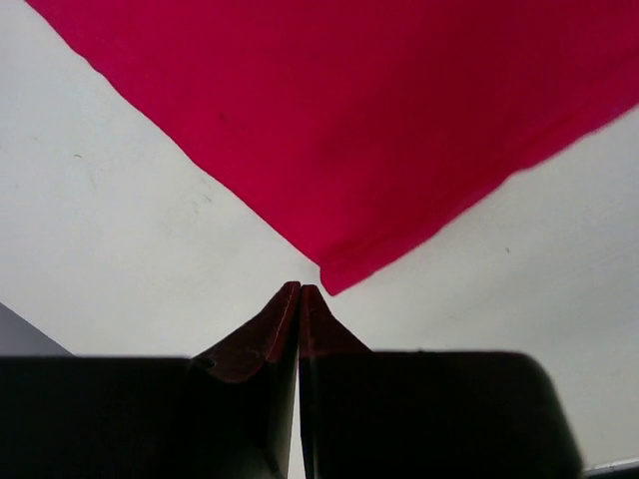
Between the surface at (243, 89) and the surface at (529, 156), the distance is 5 inches.
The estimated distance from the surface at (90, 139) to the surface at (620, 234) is 11 inches.
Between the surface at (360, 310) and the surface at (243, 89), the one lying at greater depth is the surface at (360, 310).
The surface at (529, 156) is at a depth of 7 inches.
